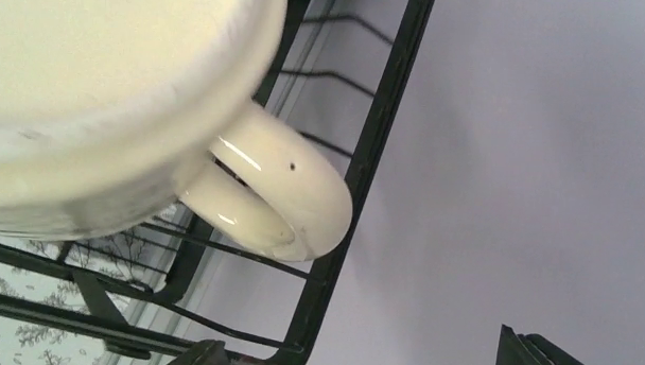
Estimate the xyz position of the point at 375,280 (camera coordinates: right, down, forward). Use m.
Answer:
(0.028, 0.053, 0.241)

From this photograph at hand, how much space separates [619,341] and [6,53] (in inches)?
6.81

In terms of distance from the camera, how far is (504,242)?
0.608ft

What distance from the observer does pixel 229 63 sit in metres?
0.090

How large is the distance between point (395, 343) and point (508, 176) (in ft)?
0.306

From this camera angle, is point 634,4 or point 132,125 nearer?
point 132,125

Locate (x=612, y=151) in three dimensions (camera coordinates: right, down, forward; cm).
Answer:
(11.2, -1.2, 16.6)

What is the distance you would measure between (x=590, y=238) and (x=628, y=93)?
0.063 metres

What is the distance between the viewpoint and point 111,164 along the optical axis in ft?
0.277

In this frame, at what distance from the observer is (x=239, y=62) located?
0.301ft

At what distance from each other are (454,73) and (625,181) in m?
0.138

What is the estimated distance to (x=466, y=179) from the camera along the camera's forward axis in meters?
0.221

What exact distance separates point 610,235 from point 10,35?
17.6 centimetres

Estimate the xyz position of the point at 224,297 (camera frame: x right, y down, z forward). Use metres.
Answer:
(-0.081, 0.096, 0.385)

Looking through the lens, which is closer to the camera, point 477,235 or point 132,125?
point 132,125

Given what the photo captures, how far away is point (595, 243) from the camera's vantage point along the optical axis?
154 mm

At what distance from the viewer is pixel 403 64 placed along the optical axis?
0.588 feet

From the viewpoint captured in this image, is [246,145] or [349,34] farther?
[349,34]

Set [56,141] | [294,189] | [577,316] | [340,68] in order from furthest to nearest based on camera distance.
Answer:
[340,68]
[577,316]
[294,189]
[56,141]

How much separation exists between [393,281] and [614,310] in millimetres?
109

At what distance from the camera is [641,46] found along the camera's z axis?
0.584 ft

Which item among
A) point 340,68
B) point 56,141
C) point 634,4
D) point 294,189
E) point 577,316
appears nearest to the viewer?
point 56,141

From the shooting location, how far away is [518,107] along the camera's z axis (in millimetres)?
217
